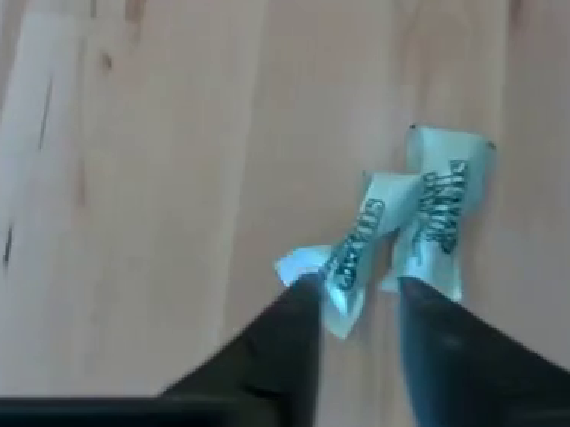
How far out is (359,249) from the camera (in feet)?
0.519

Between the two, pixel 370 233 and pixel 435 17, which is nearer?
pixel 370 233

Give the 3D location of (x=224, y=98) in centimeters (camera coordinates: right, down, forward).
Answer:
(-2.2, -4.2, 18.0)

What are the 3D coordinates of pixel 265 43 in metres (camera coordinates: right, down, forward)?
(-0.007, -0.063, 0.183)

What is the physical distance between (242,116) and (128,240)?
0.059 metres

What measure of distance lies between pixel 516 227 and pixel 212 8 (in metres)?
0.137

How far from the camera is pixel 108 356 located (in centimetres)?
16.7

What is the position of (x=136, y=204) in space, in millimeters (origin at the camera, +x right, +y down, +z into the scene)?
(-51, -3, 175)

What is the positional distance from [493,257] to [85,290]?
14.0 cm

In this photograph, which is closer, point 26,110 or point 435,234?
point 435,234

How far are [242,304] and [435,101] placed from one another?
10.0 cm

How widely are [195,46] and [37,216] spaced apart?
8.2 cm

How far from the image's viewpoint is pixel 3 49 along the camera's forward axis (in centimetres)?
18.7

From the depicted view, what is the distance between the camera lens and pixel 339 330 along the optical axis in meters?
0.161

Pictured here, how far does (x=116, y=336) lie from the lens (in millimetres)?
168

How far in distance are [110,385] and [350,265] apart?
8.8 cm

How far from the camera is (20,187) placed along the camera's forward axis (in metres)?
0.178

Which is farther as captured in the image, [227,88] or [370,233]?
[227,88]

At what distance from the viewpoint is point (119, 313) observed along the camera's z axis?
169 mm

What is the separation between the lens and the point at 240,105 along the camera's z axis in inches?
7.07

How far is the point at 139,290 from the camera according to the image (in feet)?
0.557
